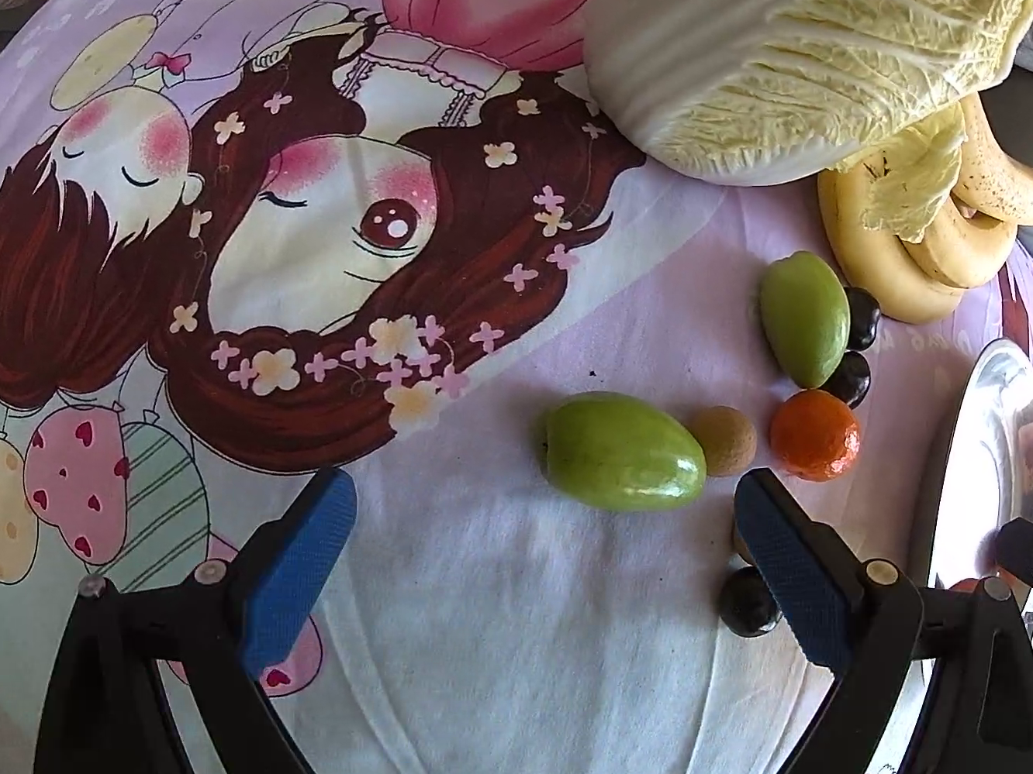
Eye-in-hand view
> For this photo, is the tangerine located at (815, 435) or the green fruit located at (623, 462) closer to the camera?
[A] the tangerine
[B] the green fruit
[B] the green fruit
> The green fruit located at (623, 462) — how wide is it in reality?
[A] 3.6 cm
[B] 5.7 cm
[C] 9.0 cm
[A] 3.6 cm
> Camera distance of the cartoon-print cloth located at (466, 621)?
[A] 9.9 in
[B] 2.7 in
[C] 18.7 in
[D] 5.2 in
[D] 5.2 in
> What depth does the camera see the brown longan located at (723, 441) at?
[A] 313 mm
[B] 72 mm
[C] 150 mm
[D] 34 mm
[C] 150 mm
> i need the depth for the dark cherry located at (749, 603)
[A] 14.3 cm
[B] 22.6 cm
[A] 14.3 cm
